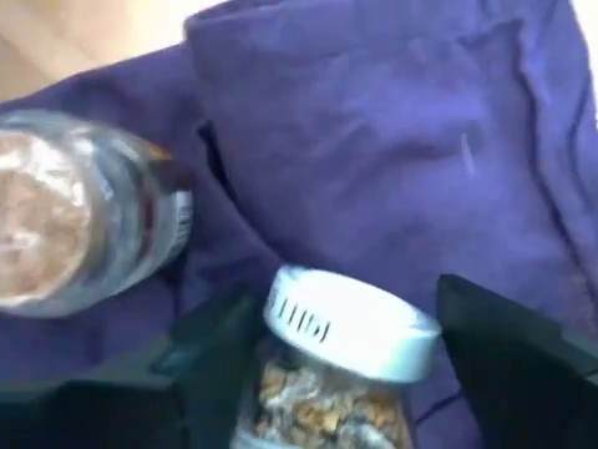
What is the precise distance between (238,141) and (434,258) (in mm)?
63

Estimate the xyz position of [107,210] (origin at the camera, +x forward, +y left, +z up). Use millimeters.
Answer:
(69, 33, 2)

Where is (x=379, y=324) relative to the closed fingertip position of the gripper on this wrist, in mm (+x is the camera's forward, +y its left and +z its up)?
(-26, -3, -2)

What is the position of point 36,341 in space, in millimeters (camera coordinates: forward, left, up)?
(119, 77, -34)

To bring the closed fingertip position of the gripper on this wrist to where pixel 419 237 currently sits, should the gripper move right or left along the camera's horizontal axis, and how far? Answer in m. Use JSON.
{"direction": "right", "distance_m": 0.020}

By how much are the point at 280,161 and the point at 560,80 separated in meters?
0.088

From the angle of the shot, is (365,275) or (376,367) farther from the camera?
(365,275)

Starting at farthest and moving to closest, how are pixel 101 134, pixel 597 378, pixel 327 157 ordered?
pixel 327 157 → pixel 101 134 → pixel 597 378

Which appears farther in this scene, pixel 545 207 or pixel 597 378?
pixel 545 207

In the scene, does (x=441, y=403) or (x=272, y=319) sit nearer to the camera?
(x=272, y=319)

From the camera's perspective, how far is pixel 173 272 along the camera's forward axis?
12.3cm

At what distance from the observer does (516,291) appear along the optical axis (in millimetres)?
118

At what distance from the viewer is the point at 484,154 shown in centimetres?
11.9

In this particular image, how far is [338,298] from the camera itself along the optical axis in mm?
85

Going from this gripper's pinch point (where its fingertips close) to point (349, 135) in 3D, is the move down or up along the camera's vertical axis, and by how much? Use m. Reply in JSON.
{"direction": "up", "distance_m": 0.041}

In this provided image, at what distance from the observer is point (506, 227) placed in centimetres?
11.9

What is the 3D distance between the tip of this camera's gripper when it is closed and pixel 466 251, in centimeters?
3.8

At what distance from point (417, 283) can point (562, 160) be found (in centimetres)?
5.8

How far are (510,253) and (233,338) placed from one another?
8.7 centimetres

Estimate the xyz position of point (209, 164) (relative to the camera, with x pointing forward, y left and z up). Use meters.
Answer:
(0.113, 0.025, 0.017)

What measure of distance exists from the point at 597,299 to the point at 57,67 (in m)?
0.178

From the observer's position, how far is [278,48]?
0.093 meters

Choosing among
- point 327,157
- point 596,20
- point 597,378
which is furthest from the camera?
point 596,20

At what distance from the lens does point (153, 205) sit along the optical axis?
84mm

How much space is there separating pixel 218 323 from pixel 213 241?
0.042 m

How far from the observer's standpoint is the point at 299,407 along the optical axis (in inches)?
3.30

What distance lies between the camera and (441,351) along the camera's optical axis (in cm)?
11.2
